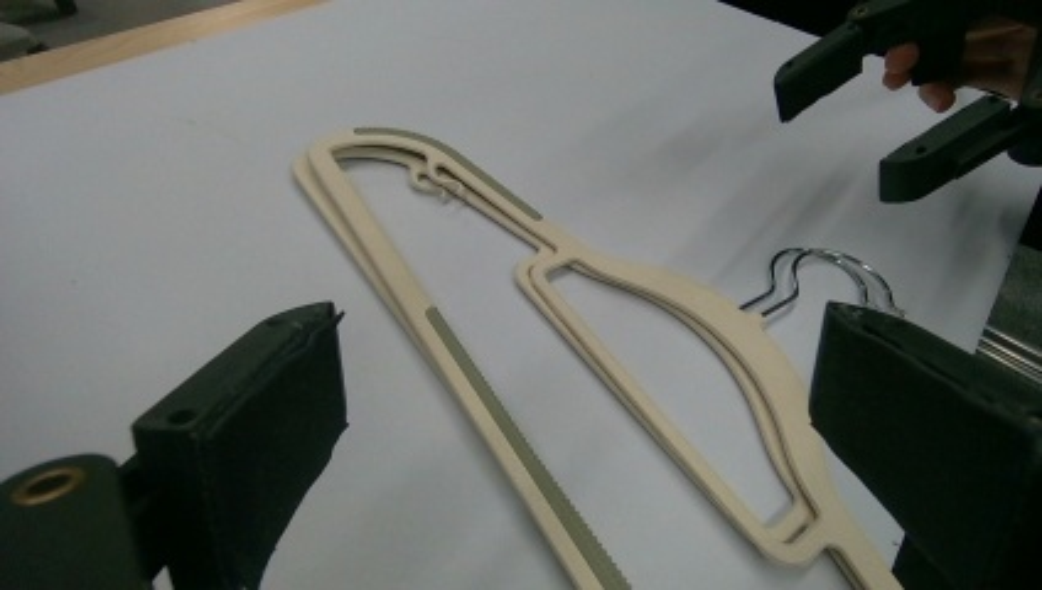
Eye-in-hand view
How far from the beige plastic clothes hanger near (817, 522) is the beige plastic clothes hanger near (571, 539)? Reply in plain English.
About 8.6 centimeters.
